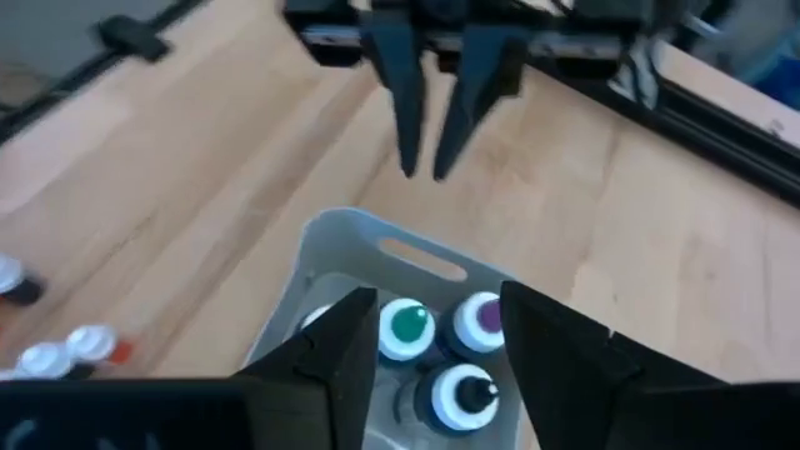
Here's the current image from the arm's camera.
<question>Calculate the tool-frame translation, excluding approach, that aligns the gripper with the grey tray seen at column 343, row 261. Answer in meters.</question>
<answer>0.050 m left; 0.060 m down</answer>
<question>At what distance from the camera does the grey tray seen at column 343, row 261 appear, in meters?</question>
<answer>0.268 m</answer>
